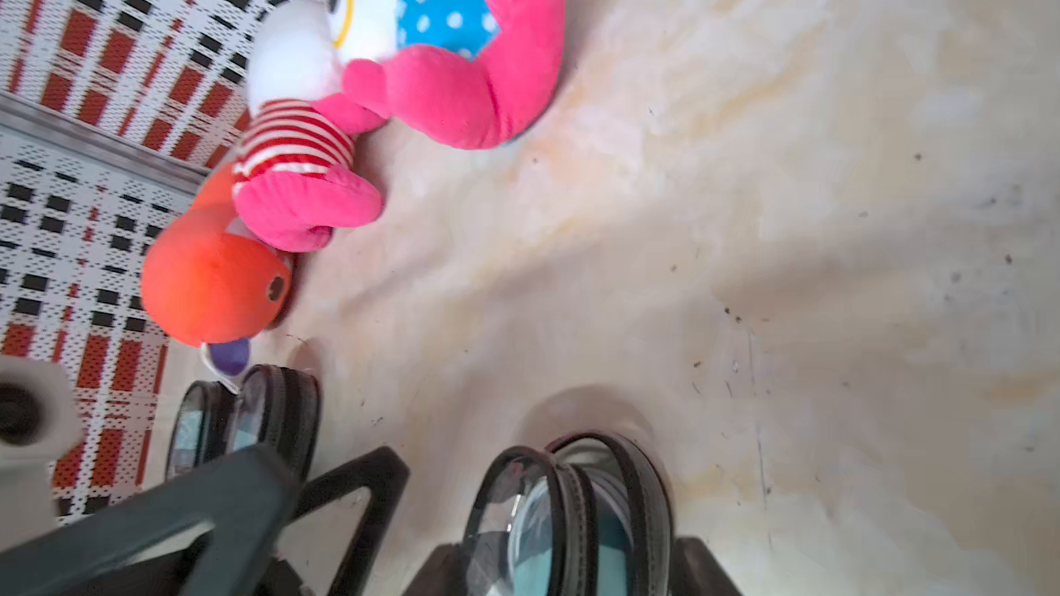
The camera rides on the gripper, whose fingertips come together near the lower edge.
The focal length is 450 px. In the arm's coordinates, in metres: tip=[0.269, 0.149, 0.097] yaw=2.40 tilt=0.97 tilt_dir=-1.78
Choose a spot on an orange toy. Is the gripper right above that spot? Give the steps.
Orange toy: pixel (217, 281)
Going straight down, the gripper lands at: (717, 541)
Error right in the image ≈ -0.339 m
Error up in the image ≈ 0.153 m
Image right, in the arm's axes = (cos(yaw), sin(yaw)) = (cos(2.40), sin(2.40)) = (-0.737, 0.675)
Image up, in the arm's axes = (-sin(yaw), cos(yaw)) = (-0.675, -0.737)
Move = error right × image right + error up × image up = -0.339 × (-0.737, 0.675) + 0.153 × (-0.675, -0.737) = (0.147, -0.342) m
Goal = tip + move = (0.269, 0.149) + (0.147, -0.342) = (0.416, -0.193) m
Distance to move = √(0.147² + (-0.342)²) = 0.372 m
Lined up (within 0.02 m)? 0.372 ≥ 0.02, so no
